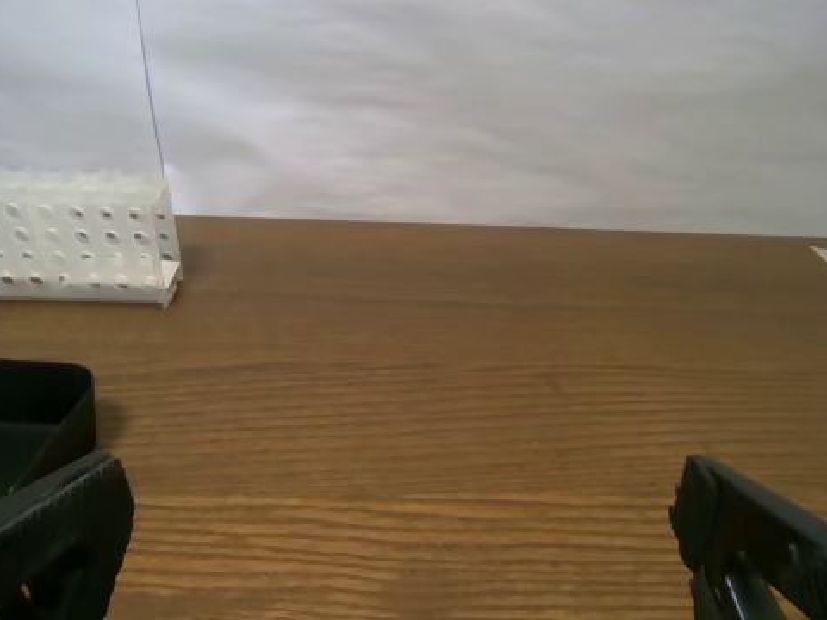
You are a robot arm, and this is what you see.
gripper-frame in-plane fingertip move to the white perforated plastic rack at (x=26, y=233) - 28.8 cm left / 7.2 cm down
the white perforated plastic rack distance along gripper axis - 32.2 cm
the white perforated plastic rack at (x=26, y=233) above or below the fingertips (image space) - above
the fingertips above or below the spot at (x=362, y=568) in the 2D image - above
